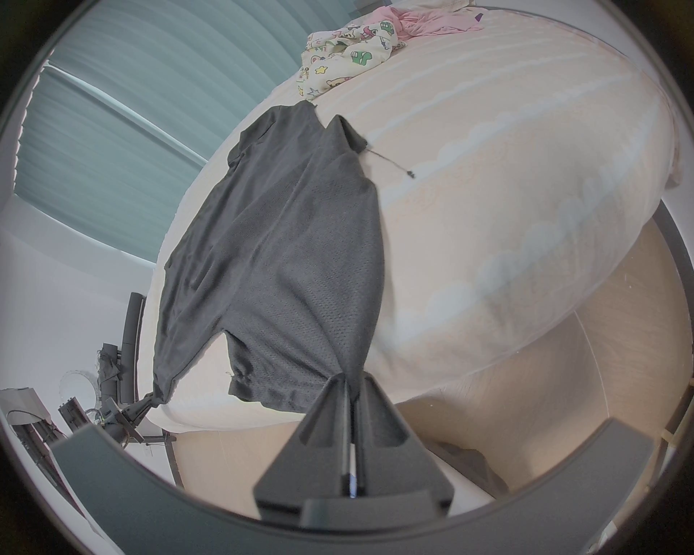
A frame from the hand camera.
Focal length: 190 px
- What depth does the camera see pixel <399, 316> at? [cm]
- Roughly 9 centimeters.
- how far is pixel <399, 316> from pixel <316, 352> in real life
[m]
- Around 0.05 meters, point to point.
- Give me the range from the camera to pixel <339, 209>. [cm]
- 12 centimeters, roughly.
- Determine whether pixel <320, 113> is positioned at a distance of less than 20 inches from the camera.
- Yes
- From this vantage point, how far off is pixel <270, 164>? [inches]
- Depth: 9 inches.
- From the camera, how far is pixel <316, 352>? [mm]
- 104 millimeters, roughly.
